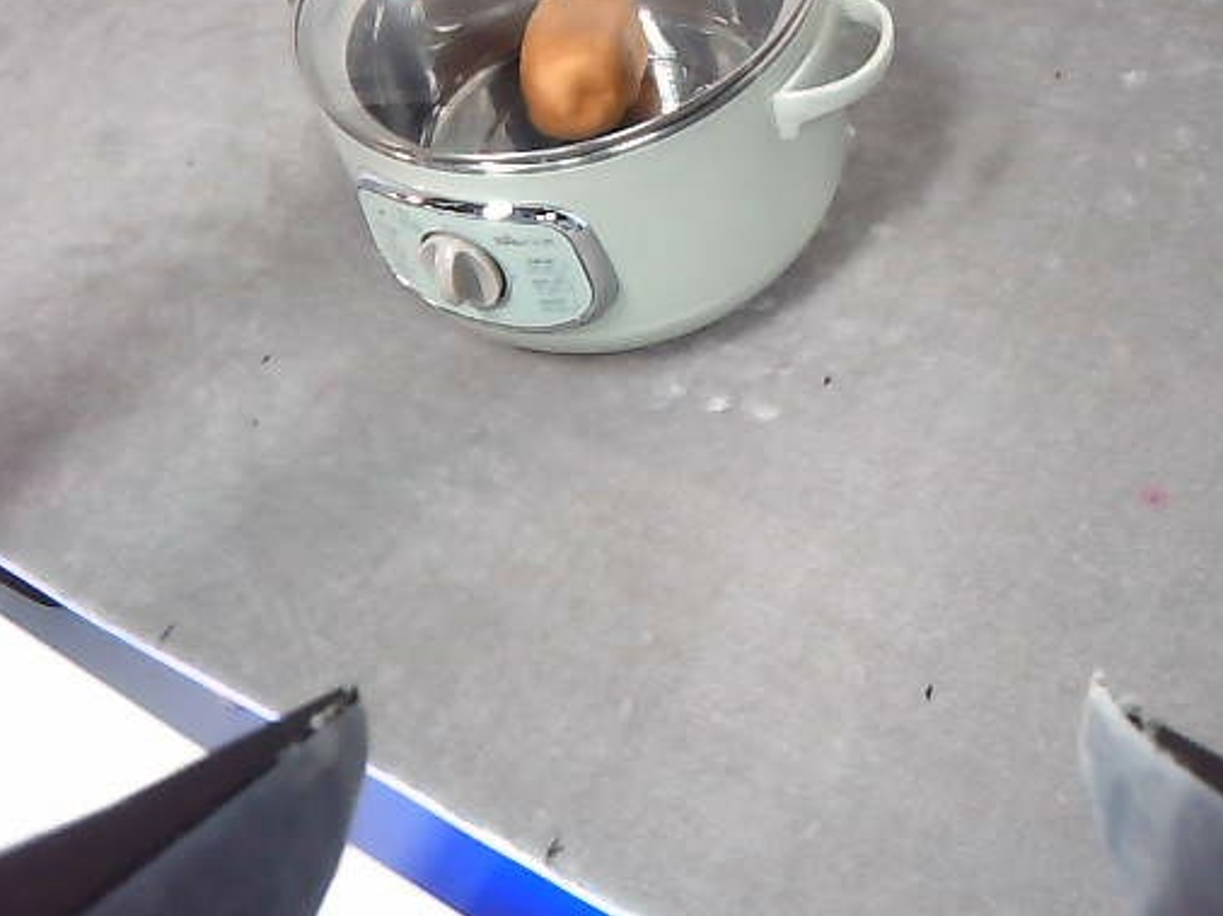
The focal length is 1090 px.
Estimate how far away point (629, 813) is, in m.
0.43
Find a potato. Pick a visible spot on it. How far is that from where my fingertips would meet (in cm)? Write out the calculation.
Where the fingertips would meet: pixel (743, 716), depth: about 13.4 cm
Potato: pixel (578, 59), depth: about 51.5 cm
Ahead = object depth - fingertip depth = 51.5 - 13.4 = 38.1 cm
Right of the fingertips: about -7.8 cm
Down from the fingertips: about -23.7 cm
Straight-line distance = sqrt(ahead^2 + right^2 + down^2) = sqrt(38.1^2 + (-7.8)^2 + (-23.7)^2) = 45.5 cm
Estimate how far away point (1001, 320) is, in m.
0.53
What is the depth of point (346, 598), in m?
0.50
